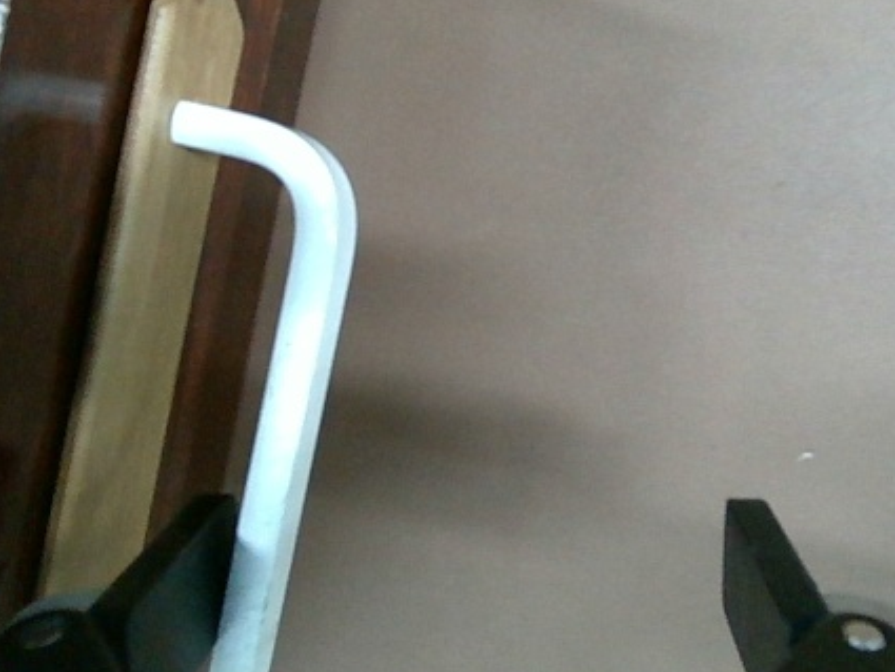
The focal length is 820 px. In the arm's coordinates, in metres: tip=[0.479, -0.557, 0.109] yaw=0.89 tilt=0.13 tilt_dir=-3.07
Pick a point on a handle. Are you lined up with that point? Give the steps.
Handle: pixel (310, 329)
Going straight down, the gripper lands at: (535, 415)
Error right in the image ≈ -0.024 m
Error up in the image ≈ 0.047 m
Image right, in the arm's axes = (cos(yaw), sin(yaw)) = (cos(0.89), sin(0.89)) = (0.629, 0.777)
Image up, in the arm's axes = (-sin(yaw), cos(yaw)) = (-0.777, 0.629)
Move = error right × image right + error up × image up = -0.024 × (0.629, 0.777) + 0.047 × (-0.777, 0.629) = (-0.052, 0.011) m
New position = tip + move = (0.479, -0.557) + (-0.052, 0.011) = (0.427, -0.546) m
Length of the move = √((-0.052)² + 0.011²) = 0.053 m
Lined up (within 0.02 m)? 0.053 ≥ 0.02, so no
